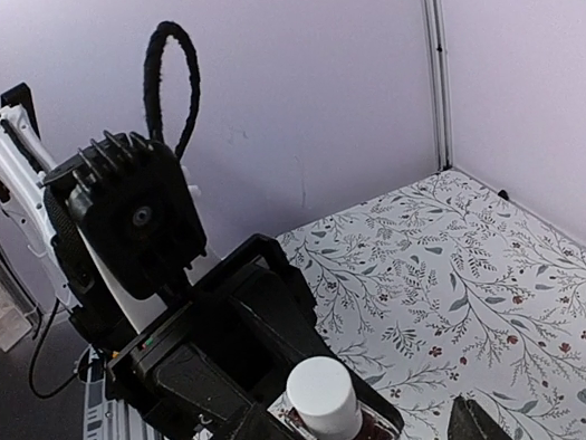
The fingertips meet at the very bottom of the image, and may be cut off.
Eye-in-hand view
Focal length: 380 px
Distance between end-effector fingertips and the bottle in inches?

0.5 inches

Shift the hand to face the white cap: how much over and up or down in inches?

Left: 0.3 inches, up: 0.6 inches

